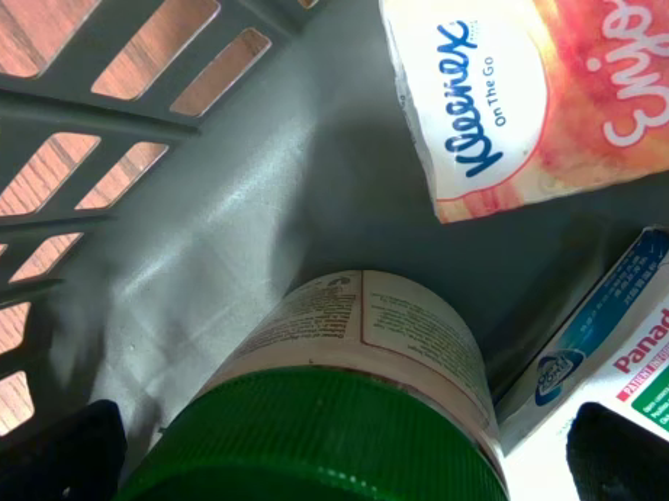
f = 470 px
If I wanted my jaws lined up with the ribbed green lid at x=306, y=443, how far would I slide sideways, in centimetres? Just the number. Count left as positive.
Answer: +0.4
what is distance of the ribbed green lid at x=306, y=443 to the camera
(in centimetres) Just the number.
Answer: 6.3
